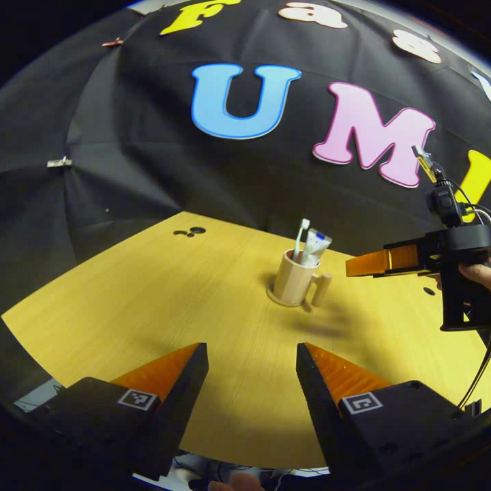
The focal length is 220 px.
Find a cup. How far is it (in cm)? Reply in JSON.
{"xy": [294, 277], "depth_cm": 41.4}
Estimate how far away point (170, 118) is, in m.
0.571
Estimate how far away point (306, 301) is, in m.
0.471
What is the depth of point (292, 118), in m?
0.517
